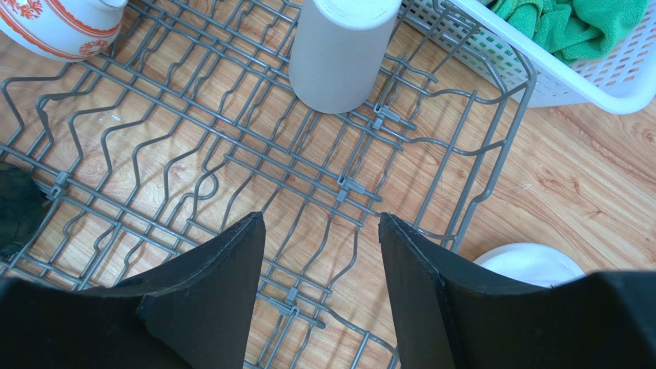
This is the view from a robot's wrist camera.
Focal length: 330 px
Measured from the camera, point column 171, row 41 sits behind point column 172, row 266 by 0.25 metres.
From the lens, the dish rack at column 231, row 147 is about 0.32 metres away.
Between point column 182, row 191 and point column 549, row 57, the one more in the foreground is point column 549, row 57.
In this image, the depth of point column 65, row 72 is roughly 0.31 metres.
